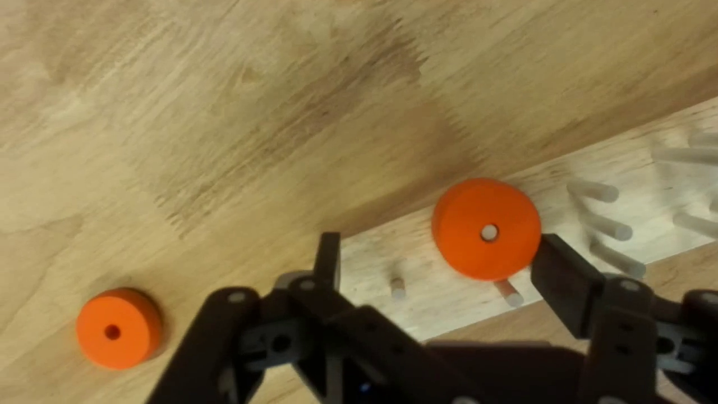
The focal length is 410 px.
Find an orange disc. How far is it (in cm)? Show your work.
Position in the image: (484, 220)
Edges: (470, 276), (501, 182)
Span in pixels = sqrt((501 - 470)^2 + (276 - 182)^2) = 99 px
Real span: about 3.6 cm
Distance = focal length * real span / span in pixels = 410 * 3.6 / 99 = 14.9 cm
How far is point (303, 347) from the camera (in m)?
0.117
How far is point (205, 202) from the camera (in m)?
0.186
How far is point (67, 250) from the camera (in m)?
0.194
